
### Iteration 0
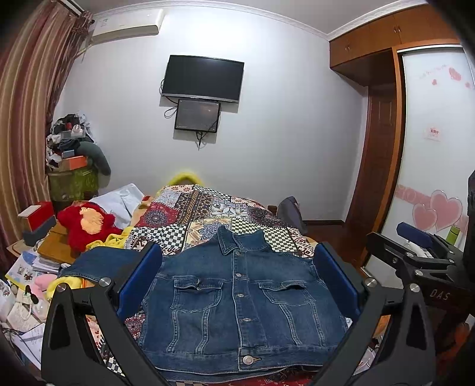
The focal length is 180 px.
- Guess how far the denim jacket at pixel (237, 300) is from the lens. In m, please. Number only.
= 0.37
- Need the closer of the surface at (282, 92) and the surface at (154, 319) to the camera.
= surface at (154, 319)
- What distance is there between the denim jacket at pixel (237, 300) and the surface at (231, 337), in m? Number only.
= 0.12

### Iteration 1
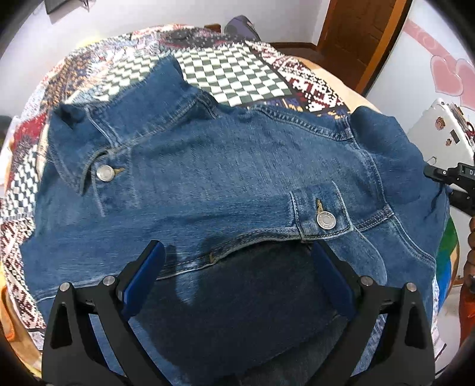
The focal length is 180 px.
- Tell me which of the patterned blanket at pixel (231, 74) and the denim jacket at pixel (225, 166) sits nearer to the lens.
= denim jacket
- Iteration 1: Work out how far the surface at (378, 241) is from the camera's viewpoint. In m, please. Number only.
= 0.13
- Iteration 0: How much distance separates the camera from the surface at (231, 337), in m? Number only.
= 0.24
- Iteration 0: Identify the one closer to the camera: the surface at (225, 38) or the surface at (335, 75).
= surface at (225, 38)
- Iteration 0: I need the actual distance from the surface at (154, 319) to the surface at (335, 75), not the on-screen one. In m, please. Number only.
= 2.70
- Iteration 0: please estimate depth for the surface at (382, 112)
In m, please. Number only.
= 1.62
